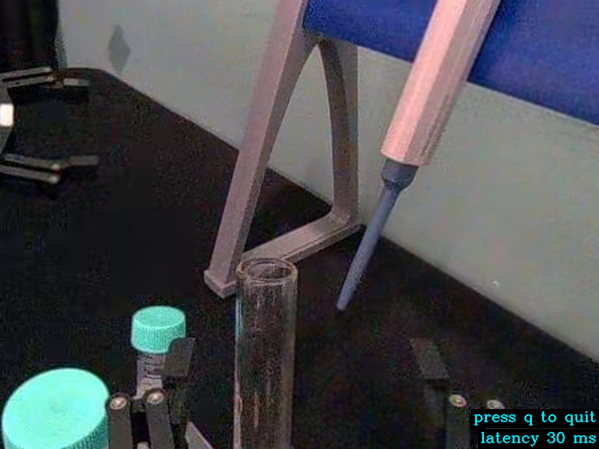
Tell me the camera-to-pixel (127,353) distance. 359 mm
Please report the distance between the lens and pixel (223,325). 392 mm
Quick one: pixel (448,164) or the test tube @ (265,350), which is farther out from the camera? pixel (448,164)
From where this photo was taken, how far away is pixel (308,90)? 523 mm
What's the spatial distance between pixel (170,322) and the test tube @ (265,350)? 70 mm
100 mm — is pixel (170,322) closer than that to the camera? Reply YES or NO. NO
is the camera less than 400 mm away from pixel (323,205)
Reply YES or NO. NO
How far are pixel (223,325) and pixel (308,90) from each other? 255 mm
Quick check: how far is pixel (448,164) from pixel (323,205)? 147 mm
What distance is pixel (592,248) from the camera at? 380 mm
